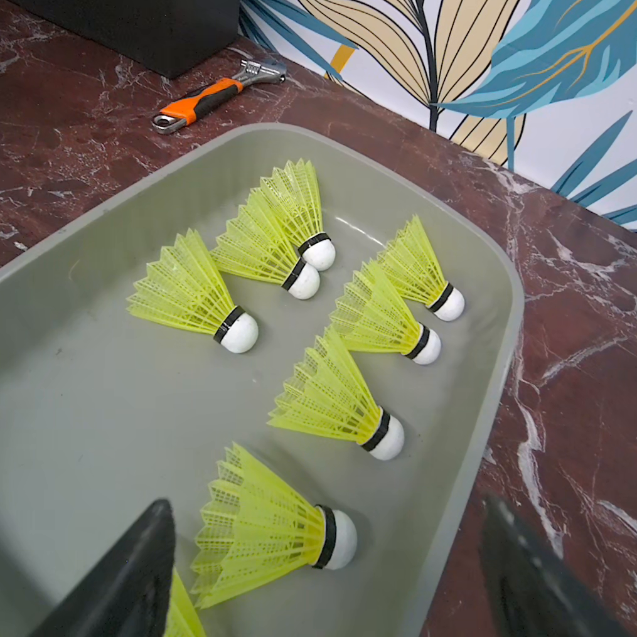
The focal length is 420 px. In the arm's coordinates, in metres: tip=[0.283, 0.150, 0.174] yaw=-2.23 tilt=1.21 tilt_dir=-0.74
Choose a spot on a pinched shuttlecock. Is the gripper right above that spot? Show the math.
Pinched shuttlecock: at (267, 536)
Going straight down, the gripper lands at: (259, 614)
Error right in the image ≈ -0.003 m
Error up in the image ≈ 0.022 m
Image right, in the arm's axes = (cos(yaw), sin(yaw)) = (cos(-2.23), sin(-2.23)) = (-0.612, -0.790)
Image up, in the arm's axes = (-sin(yaw), cos(yaw)) = (0.790, -0.612)
Move = error right × image right + error up × image up = -0.003 × (-0.612, -0.790) + 0.022 × (0.790, -0.612) = (0.019, -0.011) m
Goal = tip + move = (0.283, 0.150) + (0.019, -0.011) = (0.302, 0.139) m
Distance to move = √(0.019² + (-0.011)²) = 0.022 m
Lined up (within 0.02 m)? 0.022 ≥ 0.02, so no
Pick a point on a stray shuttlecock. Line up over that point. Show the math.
Stray shuttlecock: at (409, 263)
Going straight down, the gripper lands at: (259, 614)
Error right in the image ≈ 0.084 m
Error up in the image ≈ 0.197 m
Image right, in the arm's axes = (cos(yaw), sin(yaw)) = (cos(-2.23), sin(-2.23)) = (-0.612, -0.790)
Image up, in the arm's axes = (-sin(yaw), cos(yaw)) = (0.790, -0.612)
Move = error right × image right + error up × image up = 0.084 × (-0.612, -0.790) + 0.197 × (0.790, -0.612) = (0.104, -0.187) m
Goal = tip + move = (0.283, 0.150) + (0.104, -0.187) = (0.387, -0.037) m
Distance to move = √(0.104² + (-0.187)²) = 0.214 m
Lined up before moving (within 0.02 m)? 0.214 ≥ 0.02, so no
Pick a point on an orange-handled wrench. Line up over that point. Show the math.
Orange-handled wrench: at (204, 99)
Going straight down, the gripper lands at: (259, 614)
Error right in the image ≈ -0.108 m
Error up in the image ≈ 0.402 m
Image right, in the arm's axes = (cos(yaw), sin(yaw)) = (cos(-2.23), sin(-2.23)) = (-0.612, -0.790)
Image up, in the arm's axes = (-sin(yaw), cos(yaw)) = (0.790, -0.612)
Move = error right × image right + error up × image up = -0.108 × (-0.612, -0.790) + 0.402 × (0.790, -0.612) = (0.384, -0.161) m
Goal = tip + move = (0.283, 0.150) + (0.384, -0.161) = (0.667, -0.011) m
Distance to move = √(0.384² + (-0.161)²) = 0.416 m
Lined up before moving (within 0.02 m)? 0.416 ≥ 0.02, so no
